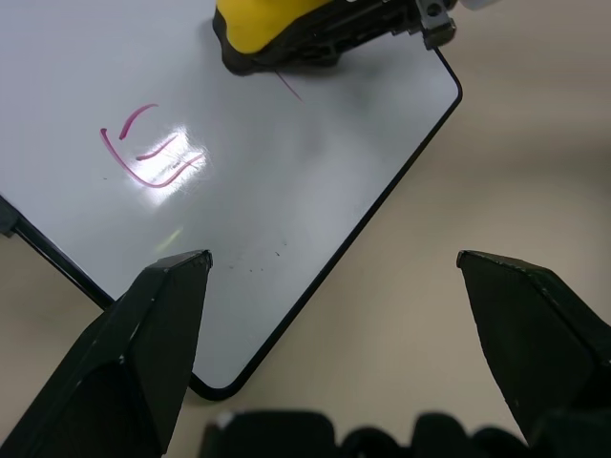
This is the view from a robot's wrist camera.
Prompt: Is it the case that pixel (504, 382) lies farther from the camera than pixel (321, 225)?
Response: no

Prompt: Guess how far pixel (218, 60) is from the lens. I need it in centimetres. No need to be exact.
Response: 18 centimetres

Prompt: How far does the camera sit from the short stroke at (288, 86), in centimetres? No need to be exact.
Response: 20 centimetres

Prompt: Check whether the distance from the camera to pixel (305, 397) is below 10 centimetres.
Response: no

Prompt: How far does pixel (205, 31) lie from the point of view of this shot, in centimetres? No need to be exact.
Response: 18 centimetres

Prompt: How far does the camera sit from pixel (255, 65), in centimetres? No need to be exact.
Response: 19 centimetres

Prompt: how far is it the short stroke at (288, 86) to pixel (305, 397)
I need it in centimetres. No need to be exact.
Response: 16 centimetres

